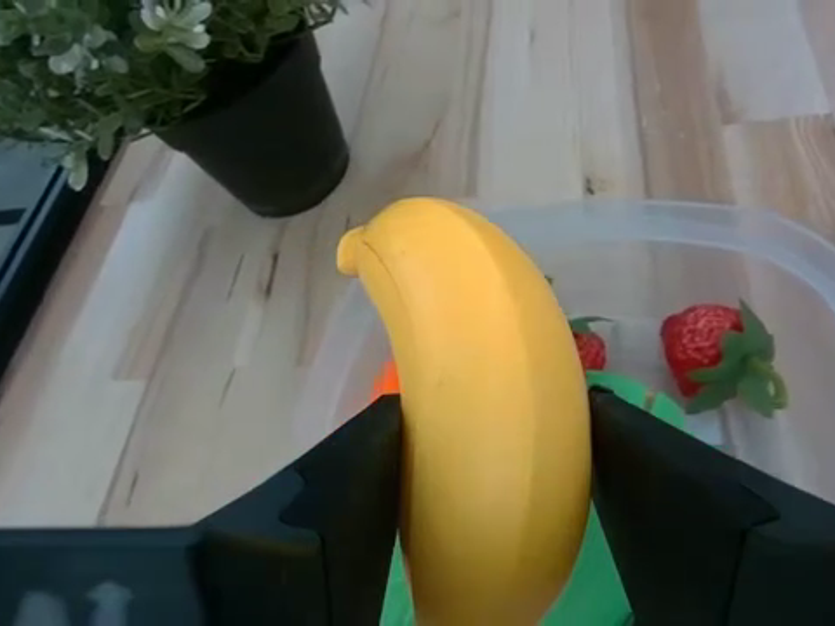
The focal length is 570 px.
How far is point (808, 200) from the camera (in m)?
0.222
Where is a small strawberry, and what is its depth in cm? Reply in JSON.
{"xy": [717, 339], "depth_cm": 16.7}
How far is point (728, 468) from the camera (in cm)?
7.2
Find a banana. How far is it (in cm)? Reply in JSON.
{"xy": [496, 435], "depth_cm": 8.4}
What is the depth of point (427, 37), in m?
0.341
